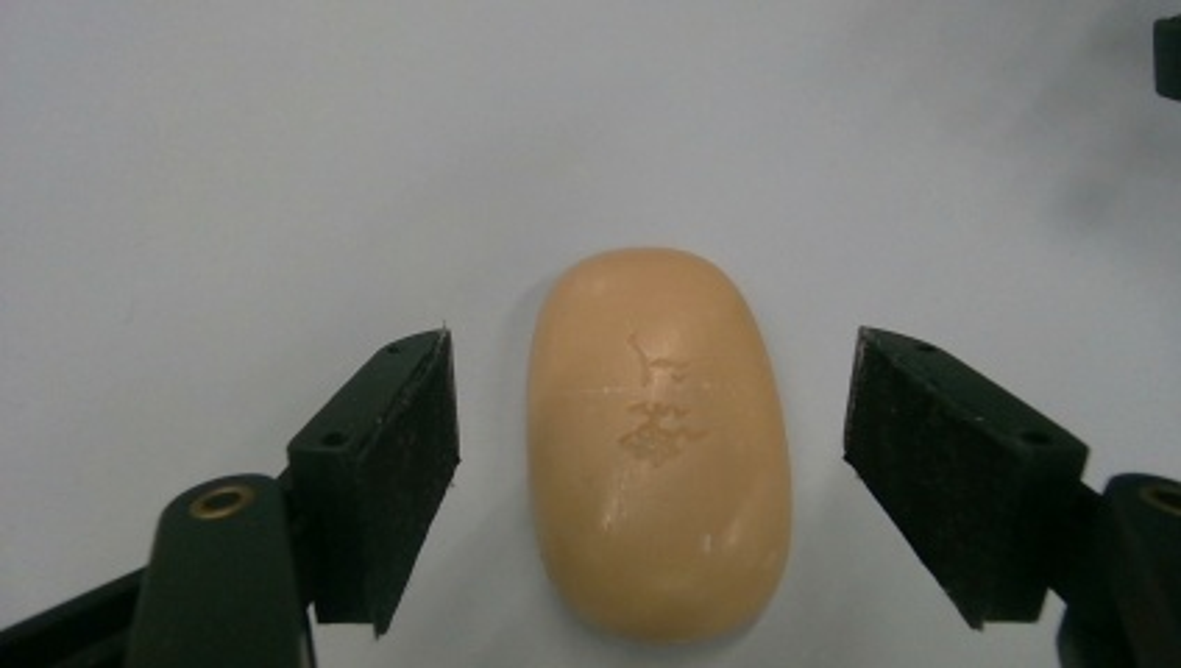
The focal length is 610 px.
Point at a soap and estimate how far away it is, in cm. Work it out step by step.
Location: (658, 438)
Endpoints: (527, 445), (786, 445)
Size in the image = 786 - 527 = 259 px
Physical size ~ 5.6 cm
Depth = focal length * physical size / size in the image = 610 * 5.6 / 259 = 13.2 cm
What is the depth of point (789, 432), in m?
0.152
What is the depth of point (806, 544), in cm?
13.9
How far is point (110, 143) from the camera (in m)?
0.200
